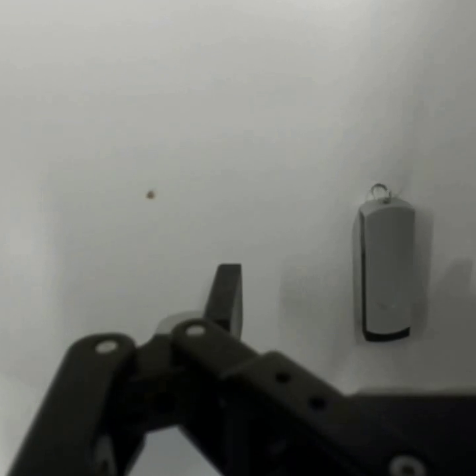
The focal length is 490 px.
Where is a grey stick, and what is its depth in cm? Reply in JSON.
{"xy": [388, 268], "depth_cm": 17.0}
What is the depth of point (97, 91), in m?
0.147
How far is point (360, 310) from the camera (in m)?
0.183
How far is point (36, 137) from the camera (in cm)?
15.1
